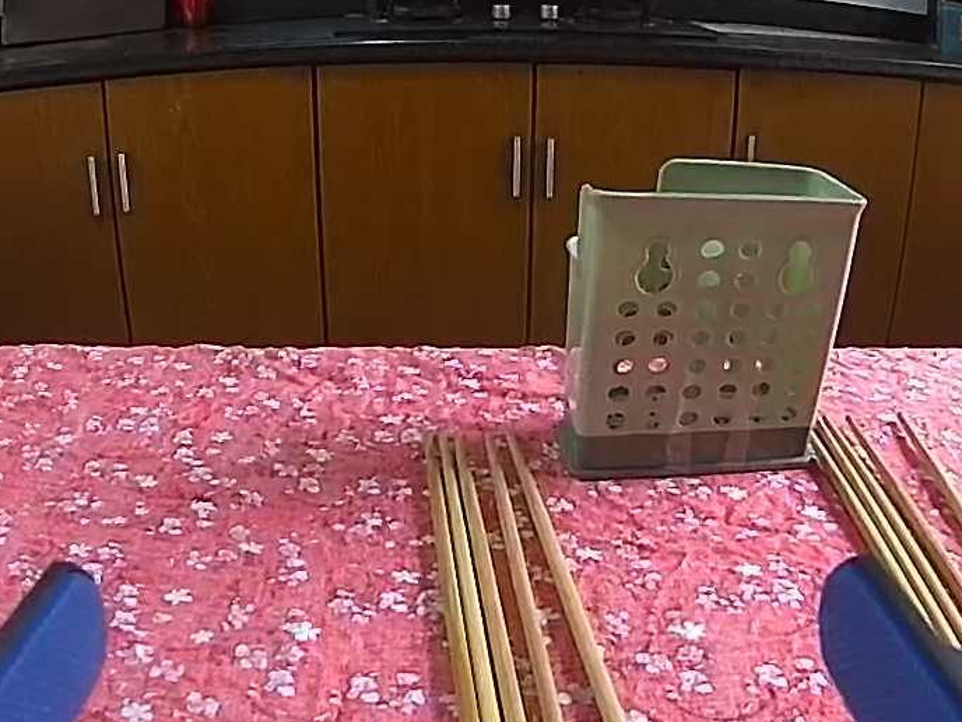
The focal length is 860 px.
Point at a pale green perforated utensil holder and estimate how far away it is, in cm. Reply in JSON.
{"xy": [704, 322], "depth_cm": 38.1}
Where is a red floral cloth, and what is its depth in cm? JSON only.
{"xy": [193, 540], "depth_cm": 35.8}
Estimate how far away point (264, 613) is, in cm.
31.7
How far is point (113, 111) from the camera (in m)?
1.386
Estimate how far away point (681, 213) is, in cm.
35.6
